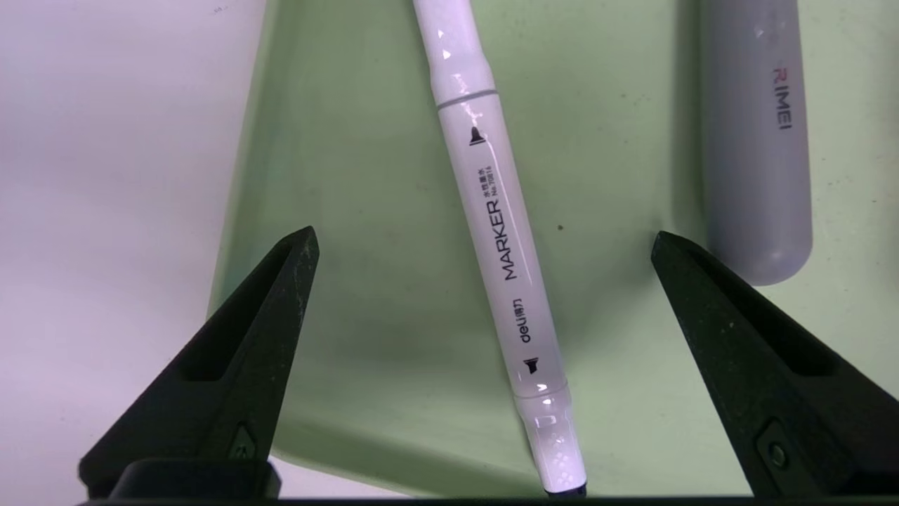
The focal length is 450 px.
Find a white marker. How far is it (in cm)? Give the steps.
Pixel: (466, 97)
Opposite edges: (476, 253), (531, 239)
Size in the image = √((531 − 476)² + (253 − 239)²) = 57 px
True size ≈ 1.5 cm
Distance from the camera = focal length × true size ÷ size in the image = 450 × 1.5 ÷ 57 = 11.8 cm
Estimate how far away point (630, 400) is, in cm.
13.9
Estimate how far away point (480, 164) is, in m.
0.11
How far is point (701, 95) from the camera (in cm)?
11.5
